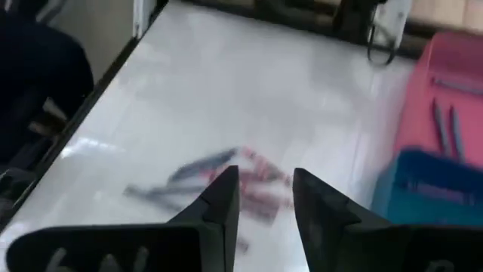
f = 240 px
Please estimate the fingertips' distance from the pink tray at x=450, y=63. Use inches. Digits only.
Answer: 16.5
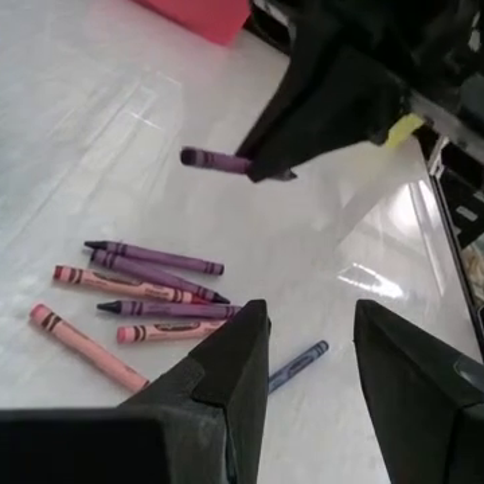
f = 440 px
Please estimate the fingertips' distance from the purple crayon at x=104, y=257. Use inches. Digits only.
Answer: 7.4
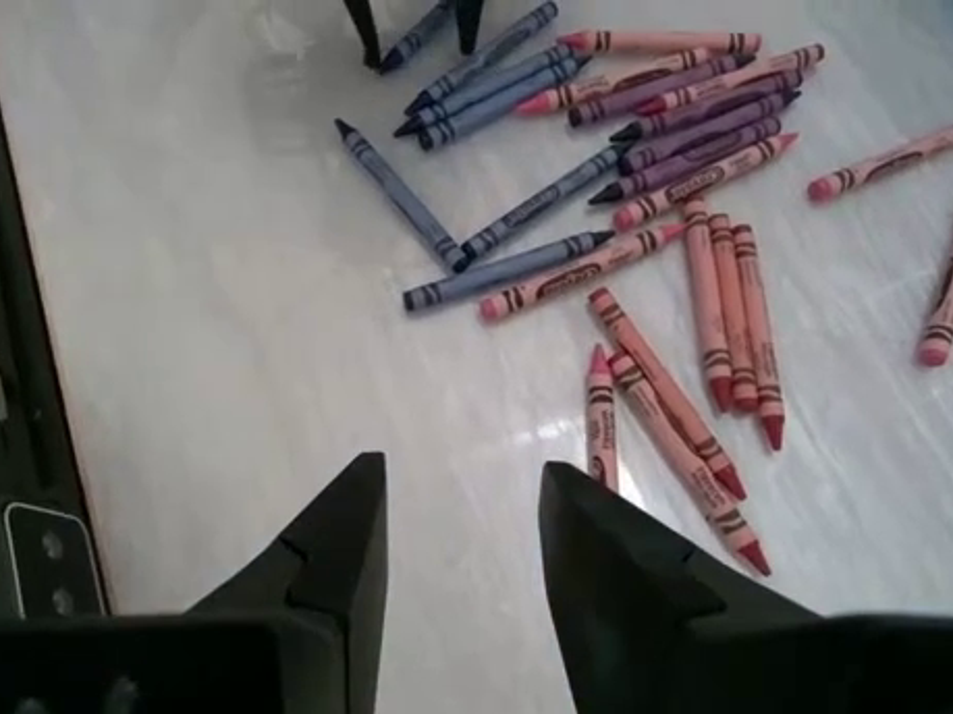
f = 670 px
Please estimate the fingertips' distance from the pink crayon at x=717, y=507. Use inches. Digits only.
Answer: 5.7
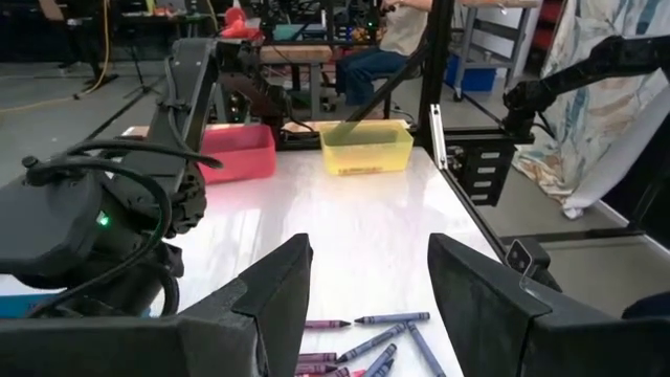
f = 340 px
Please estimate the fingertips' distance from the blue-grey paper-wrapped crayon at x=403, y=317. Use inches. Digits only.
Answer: 12.8
